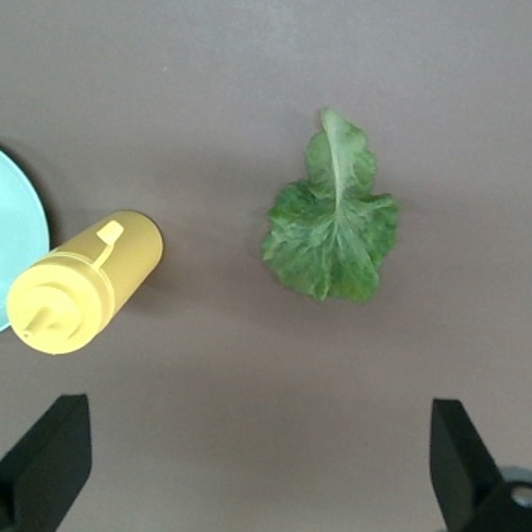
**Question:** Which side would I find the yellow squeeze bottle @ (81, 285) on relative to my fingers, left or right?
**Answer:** Left

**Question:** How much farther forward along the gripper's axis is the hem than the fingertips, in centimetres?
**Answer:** I don't see any hem in this image.

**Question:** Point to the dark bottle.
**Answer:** I can't find the dark bottle in this picture.

